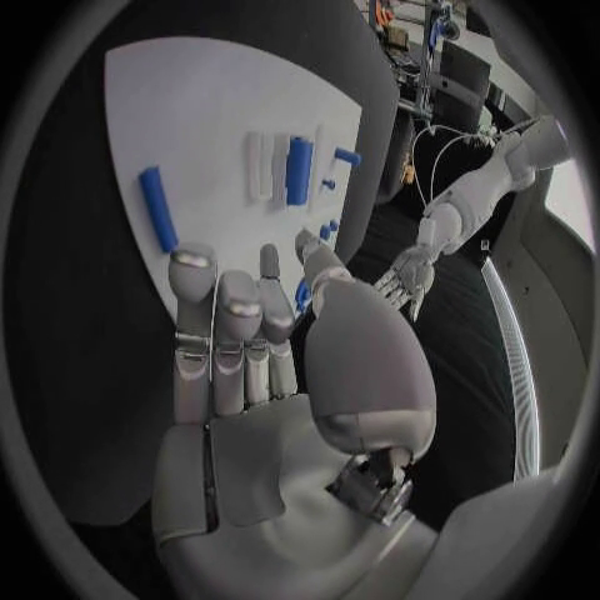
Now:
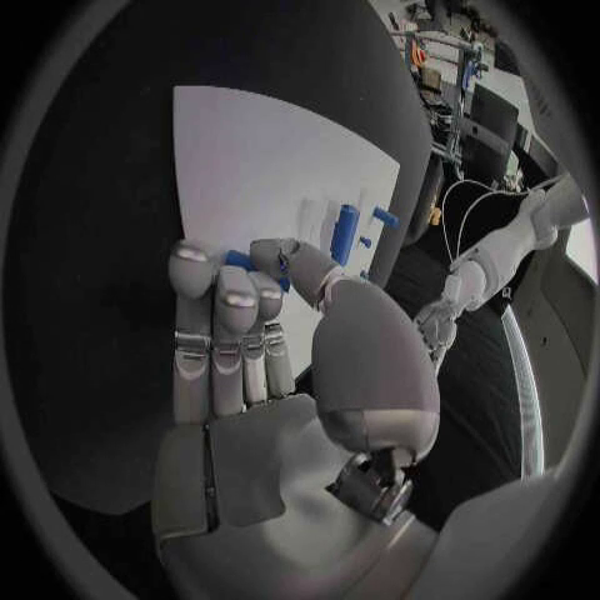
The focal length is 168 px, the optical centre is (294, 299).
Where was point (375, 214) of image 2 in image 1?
[337, 155]
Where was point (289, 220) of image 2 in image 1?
[233, 157]
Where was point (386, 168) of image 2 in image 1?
[346, 108]
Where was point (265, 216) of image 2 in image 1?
[204, 154]
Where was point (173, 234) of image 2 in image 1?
[109, 186]
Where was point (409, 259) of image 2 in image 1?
[385, 218]
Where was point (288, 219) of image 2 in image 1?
[231, 155]
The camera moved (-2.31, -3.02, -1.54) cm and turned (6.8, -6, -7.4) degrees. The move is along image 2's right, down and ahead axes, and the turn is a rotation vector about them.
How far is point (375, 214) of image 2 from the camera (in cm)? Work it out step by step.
Same point in image 1: (337, 155)
Lens distortion: too large to triangulate
Depth ~ 25.4 cm
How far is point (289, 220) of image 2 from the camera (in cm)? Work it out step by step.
Same point in image 1: (233, 157)
Lens distortion: too large to triangulate
Depth ~ 15.4 cm
